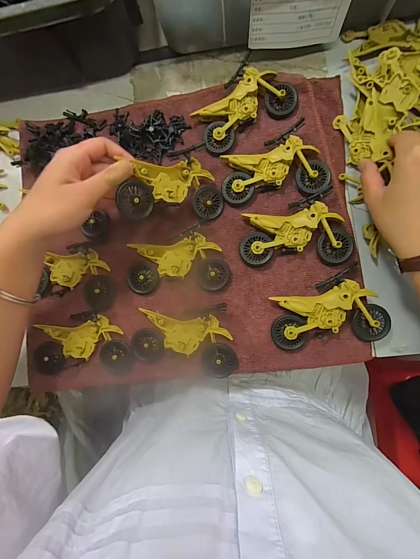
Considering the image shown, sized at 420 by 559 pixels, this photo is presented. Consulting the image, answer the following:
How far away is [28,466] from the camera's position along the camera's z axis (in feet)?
0.66

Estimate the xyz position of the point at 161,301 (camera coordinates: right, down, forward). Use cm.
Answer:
(-5.8, 2.6, 31.5)

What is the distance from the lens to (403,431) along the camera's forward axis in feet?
1.78

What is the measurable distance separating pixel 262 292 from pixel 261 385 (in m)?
0.12

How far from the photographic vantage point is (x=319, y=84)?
30.8 cm

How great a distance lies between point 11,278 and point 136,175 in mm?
146

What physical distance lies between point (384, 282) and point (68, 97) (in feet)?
1.49

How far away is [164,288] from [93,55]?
0.955 ft

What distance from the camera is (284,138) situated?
0.30 meters

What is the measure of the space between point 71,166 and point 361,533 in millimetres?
334

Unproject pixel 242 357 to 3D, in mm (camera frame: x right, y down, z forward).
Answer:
(36, 86, 294)

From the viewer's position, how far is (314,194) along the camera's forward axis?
29.1 centimetres

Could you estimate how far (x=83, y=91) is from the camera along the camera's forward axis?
1.145 ft

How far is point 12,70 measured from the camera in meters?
0.36

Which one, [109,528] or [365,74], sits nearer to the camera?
[109,528]

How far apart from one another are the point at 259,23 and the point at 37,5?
0.22 m

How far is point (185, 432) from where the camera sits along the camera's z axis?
0.785 feet

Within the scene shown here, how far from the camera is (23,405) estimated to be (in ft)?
2.39

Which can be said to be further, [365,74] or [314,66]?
[314,66]

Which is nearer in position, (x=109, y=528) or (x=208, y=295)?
(x=109, y=528)

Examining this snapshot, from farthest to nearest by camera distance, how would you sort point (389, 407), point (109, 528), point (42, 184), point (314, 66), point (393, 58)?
1. point (389, 407)
2. point (314, 66)
3. point (393, 58)
4. point (42, 184)
5. point (109, 528)

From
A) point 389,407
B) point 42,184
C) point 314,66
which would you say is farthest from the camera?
point 389,407

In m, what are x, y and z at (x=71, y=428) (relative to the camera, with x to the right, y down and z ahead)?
(-0.219, 0.236, 0.420)
